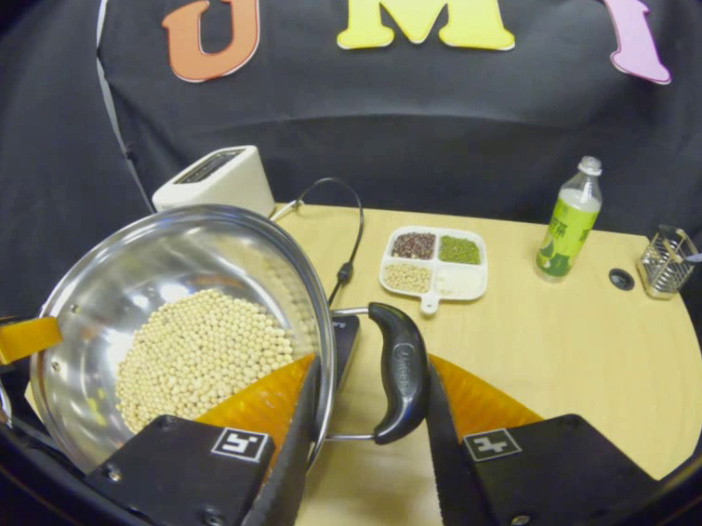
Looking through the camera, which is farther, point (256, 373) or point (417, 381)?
point (256, 373)

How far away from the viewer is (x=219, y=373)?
0.631ft

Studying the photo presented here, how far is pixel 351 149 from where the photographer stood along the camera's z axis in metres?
0.630

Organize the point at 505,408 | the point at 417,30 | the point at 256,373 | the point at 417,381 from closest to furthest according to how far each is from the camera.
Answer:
1. the point at 505,408
2. the point at 417,381
3. the point at 256,373
4. the point at 417,30

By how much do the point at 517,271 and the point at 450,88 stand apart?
0.421 metres

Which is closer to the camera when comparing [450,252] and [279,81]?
[450,252]

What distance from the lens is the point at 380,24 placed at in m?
0.411

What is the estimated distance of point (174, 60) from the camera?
1.549 ft

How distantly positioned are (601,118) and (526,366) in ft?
1.924

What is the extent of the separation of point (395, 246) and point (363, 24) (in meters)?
0.521

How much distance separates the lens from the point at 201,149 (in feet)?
2.189

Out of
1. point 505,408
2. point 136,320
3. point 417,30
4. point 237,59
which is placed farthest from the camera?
point 237,59

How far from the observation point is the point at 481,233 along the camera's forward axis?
497 millimetres

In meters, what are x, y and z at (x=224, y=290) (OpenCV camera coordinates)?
(-0.114, 0.029, 0.252)

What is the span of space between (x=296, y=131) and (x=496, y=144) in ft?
1.474

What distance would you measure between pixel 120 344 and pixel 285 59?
2.139 ft

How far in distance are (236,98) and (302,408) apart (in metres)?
0.720

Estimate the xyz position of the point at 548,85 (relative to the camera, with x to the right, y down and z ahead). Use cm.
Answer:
(39.2, -39.6, 39.5)

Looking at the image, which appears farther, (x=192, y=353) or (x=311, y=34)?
(x=311, y=34)

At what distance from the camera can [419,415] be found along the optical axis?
108mm

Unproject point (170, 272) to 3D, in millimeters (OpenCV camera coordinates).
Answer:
(-179, 14, 258)

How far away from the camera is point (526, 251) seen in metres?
0.447

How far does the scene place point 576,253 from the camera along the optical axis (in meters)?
0.342
